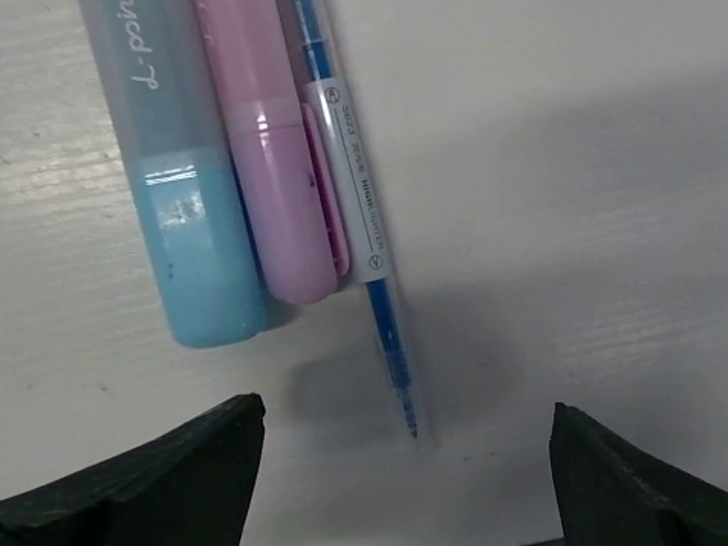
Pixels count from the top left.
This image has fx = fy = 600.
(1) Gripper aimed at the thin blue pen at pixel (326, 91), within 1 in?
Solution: nope
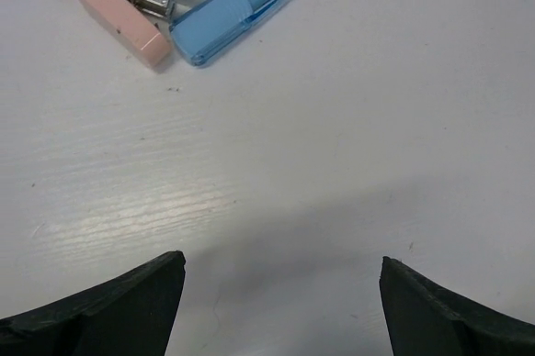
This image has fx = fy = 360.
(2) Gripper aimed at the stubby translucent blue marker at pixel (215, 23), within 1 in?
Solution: nope
